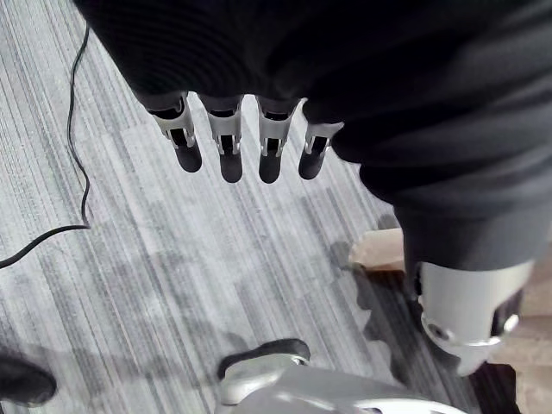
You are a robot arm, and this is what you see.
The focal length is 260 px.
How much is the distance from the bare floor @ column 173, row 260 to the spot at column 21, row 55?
0.535 meters
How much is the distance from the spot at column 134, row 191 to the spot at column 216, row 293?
0.269 meters
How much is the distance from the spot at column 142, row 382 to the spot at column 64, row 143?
0.499 meters
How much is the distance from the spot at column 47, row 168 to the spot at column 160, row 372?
0.462 meters
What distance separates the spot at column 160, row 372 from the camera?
0.503 meters
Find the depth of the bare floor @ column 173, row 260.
0.535 meters
